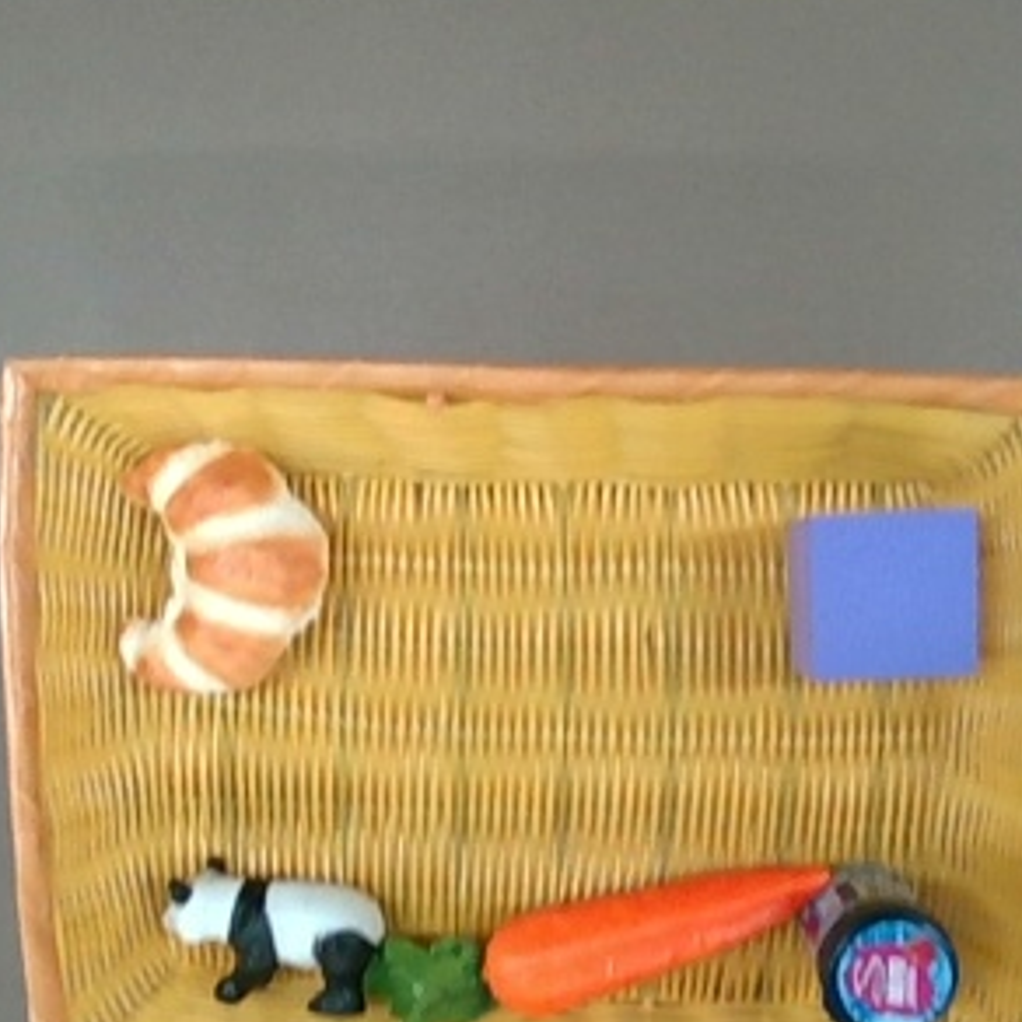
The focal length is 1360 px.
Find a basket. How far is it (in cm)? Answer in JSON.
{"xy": [540, 701], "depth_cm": 56.1}
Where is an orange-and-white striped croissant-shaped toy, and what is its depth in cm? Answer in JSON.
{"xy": [243, 537], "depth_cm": 51.1}
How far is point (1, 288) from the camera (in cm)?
55.8
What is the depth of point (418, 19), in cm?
54.3
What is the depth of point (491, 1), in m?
0.542
